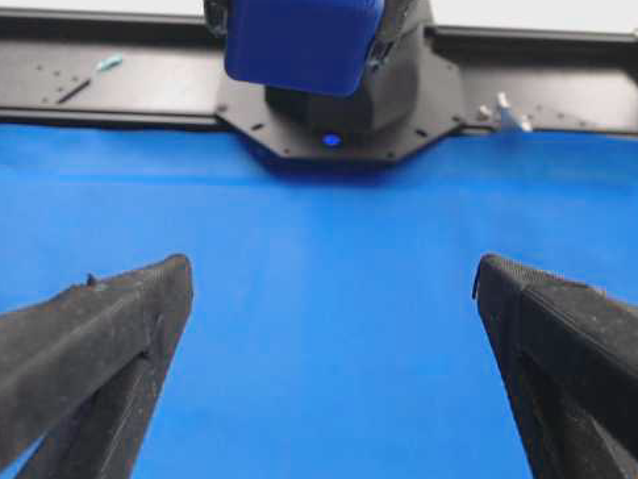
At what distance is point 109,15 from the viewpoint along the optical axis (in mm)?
818

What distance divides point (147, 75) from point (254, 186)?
199mm

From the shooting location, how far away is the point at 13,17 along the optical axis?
0.812 m

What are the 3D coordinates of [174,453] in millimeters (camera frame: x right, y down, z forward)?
(-81, 120, 468)

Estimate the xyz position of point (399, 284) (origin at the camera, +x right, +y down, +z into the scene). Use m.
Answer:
(0.055, 0.031, 0.571)

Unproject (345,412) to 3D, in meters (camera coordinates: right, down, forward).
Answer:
(0.015, 0.102, 0.492)

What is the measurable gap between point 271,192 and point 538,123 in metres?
0.247

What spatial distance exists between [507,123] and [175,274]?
0.554m

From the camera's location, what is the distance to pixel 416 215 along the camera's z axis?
62.3 cm

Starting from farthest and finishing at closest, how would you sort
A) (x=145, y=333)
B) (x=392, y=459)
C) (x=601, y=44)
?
(x=601, y=44) → (x=392, y=459) → (x=145, y=333)

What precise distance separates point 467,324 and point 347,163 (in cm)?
16.4

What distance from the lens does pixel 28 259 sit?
1.903 ft

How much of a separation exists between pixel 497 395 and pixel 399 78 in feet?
0.872

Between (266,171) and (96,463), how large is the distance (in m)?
0.528

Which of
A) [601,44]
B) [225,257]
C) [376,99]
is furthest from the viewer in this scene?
[601,44]

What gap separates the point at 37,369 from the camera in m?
0.102

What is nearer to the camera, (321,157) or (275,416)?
(275,416)

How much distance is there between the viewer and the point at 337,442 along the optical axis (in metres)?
0.477

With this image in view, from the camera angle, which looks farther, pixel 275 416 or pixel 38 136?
pixel 38 136

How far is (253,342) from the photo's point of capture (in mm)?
530

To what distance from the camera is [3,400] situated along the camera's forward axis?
0.307ft

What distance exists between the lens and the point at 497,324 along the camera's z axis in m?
0.150

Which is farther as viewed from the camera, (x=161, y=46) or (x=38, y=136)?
(x=161, y=46)
